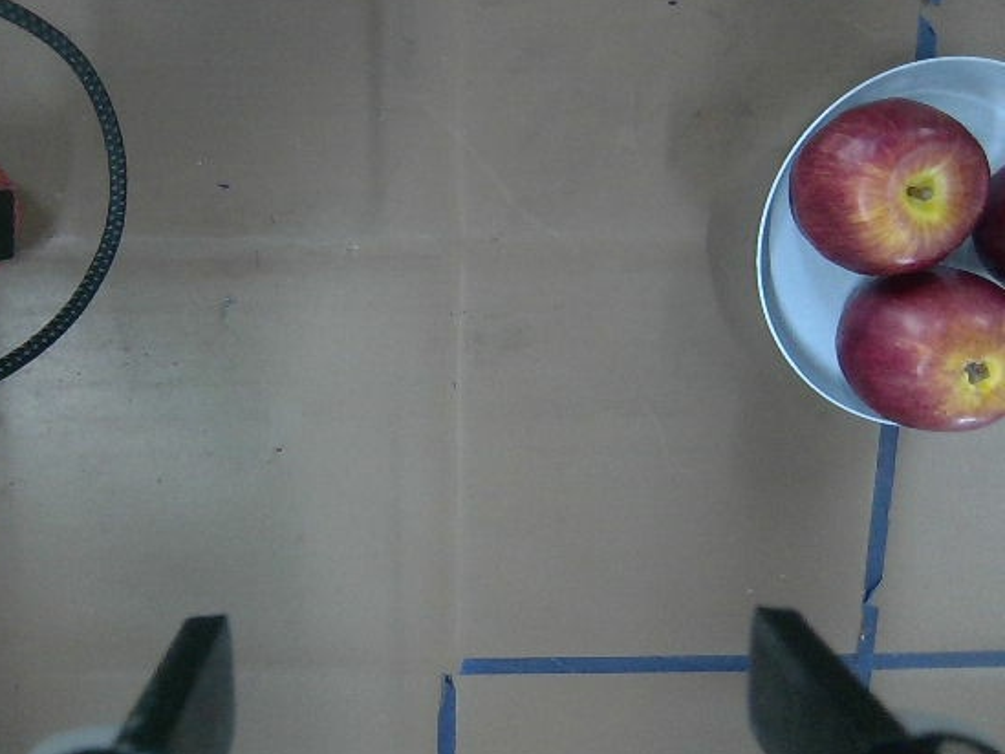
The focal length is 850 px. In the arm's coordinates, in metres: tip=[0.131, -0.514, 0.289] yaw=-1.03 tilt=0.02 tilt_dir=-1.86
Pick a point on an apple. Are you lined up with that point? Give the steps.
Apple: pixel (888, 183)
Going straight down, the gripper lands at: (443, 373)
Offset right in the image ≈ 0.189 m
Offset up in the image ≈ 0.091 m
Image right, in the arm's axes = (cos(yaw), sin(yaw)) = (cos(-1.03), sin(-1.03)) = (0.515, -0.857)
Image up, in the arm's axes = (-sin(yaw), cos(yaw)) = (0.857, 0.515)
Move = offset right * image right + offset up * image up = 0.189 * (0.515, -0.857) + 0.091 * (0.857, 0.515) = (0.175, -0.115) m
Target = tip + move = (0.131, -0.514) + (0.175, -0.115) = (0.306, -0.629) m
Length of the move = sqrt(0.175^2 + (-0.115)^2) = 0.209 m
Lined up (within 0.02 m)? 0.209 >= 0.02, so no
